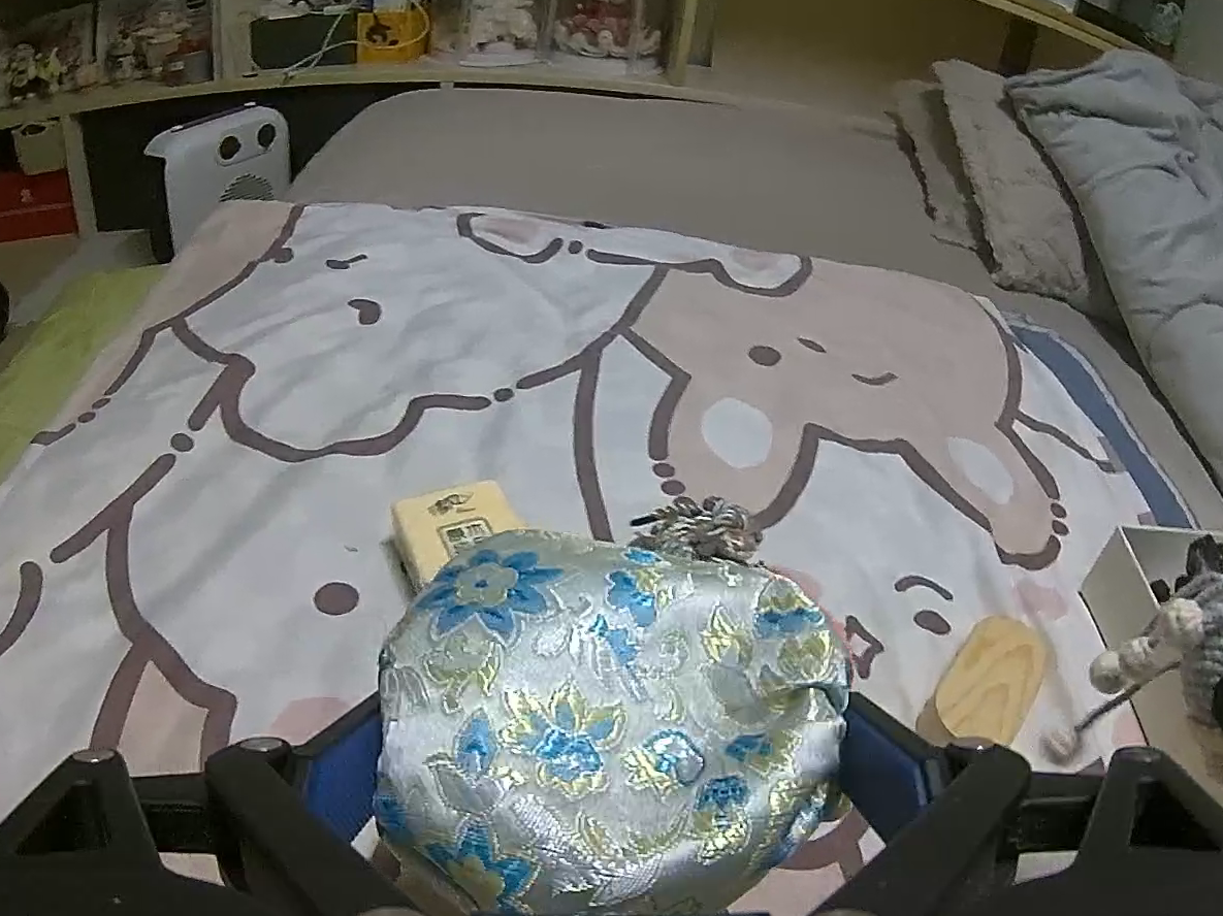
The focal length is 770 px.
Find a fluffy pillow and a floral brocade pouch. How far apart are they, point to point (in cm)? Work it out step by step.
Fluffy pillow: at (1030, 217), depth ≈ 75.0 cm
Floral brocade pouch: at (617, 728), depth ≈ 12.3 cm
Difference in the image plane ≈ 61.8 cm
Depth difference = 75.0 − 12.3 = 62.7 cm
Total distance = √(difference in the image plane² + depth difference²) = √(61.8² + 62.7²) = 88.0 cm
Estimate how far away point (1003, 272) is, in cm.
75.8
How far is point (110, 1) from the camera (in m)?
0.911
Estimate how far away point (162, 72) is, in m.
0.944
